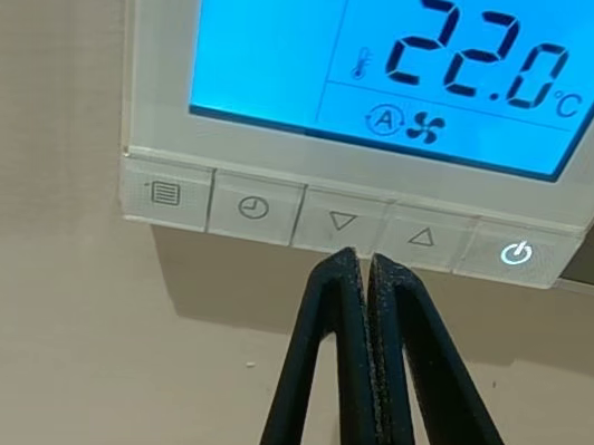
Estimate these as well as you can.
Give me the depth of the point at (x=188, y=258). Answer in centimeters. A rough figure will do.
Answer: About 17 cm
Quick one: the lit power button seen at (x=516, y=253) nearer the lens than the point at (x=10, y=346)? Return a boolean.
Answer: True
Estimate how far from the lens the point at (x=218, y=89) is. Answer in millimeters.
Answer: About 120 mm
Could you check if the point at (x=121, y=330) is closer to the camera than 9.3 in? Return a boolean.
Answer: True
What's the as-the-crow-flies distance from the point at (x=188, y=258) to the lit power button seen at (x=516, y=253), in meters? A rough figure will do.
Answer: About 0.07 m
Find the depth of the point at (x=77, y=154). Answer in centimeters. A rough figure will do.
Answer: About 15 cm
